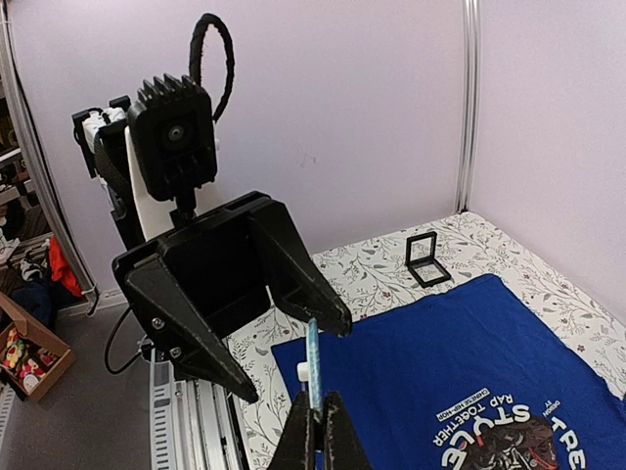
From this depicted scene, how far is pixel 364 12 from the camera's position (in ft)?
1.949

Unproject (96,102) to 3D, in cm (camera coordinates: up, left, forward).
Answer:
(24.9, 41.7, 51.0)

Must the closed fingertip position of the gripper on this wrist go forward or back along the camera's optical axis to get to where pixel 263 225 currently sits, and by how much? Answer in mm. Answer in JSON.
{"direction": "forward", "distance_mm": 75}

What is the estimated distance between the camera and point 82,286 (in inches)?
25.40

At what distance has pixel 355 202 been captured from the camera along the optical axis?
81.8cm

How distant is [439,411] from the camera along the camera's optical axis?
402mm

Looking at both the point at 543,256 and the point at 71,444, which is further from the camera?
the point at 543,256

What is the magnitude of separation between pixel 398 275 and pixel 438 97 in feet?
1.487

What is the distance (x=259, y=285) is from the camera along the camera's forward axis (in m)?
0.198

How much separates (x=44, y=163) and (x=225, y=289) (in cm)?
61.8

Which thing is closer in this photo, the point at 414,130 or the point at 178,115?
the point at 178,115

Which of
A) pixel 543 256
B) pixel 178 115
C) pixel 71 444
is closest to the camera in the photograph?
pixel 178 115

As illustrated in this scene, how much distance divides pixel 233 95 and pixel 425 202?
580 mm

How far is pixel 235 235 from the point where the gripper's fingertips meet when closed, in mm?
107

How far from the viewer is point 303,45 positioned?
599mm

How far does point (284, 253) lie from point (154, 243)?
0.073 meters

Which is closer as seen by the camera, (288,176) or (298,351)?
(298,351)

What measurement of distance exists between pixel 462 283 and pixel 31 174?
0.909 metres

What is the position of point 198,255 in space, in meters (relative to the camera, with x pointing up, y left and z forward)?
(-0.012, 0.060, 0.166)

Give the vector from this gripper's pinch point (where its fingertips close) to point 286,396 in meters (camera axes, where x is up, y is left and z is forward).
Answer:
(-0.191, 0.043, 0.364)

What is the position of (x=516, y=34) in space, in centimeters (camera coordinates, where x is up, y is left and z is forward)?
(44.5, -45.6, 56.2)

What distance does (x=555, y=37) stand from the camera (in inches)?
18.67

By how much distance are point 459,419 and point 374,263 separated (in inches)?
15.34

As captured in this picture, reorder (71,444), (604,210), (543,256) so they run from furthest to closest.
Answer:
1. (543,256)
2. (604,210)
3. (71,444)

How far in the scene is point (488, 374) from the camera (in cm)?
44.0

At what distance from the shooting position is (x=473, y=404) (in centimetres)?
40.1

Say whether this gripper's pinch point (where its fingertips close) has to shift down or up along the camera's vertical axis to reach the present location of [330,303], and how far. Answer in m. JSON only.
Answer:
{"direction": "up", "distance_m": 0.022}
